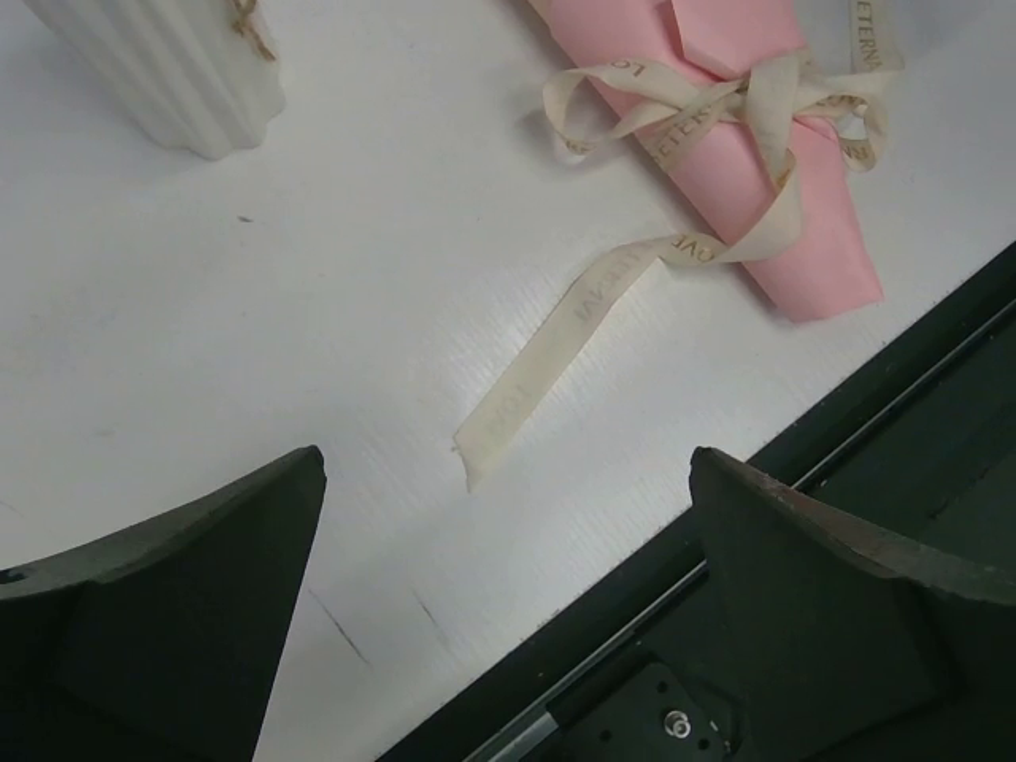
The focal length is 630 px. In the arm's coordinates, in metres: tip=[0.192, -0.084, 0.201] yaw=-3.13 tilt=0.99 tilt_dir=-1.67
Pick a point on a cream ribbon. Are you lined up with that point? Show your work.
Cream ribbon: pixel (785, 88)
Spot straight below the gripper: (452, 456)
Offset right in the image ~ 0.159 m
Offset up in the image ~ 0.182 m
Image right, in the arm's axes = (cos(yaw), sin(yaw)) = (cos(-3.13), sin(-3.13)) = (-1.000, -0.012)
Image up, in the arm's axes = (-sin(yaw), cos(yaw)) = (0.012, -1.000)
Move = offset right * image right + offset up * image up = 0.159 * (-1.000, -0.012) + 0.182 * (0.012, -1.000) = (-0.157, -0.184) m
Target = tip + move = (0.192, -0.084) + (-0.157, -0.184) = (0.035, -0.268) m
Distance to move = sqrt((-0.157)**2 + (-0.184)**2) = 0.242 m
Lined up (within 0.02 m)? 0.242 >= 0.02, so no
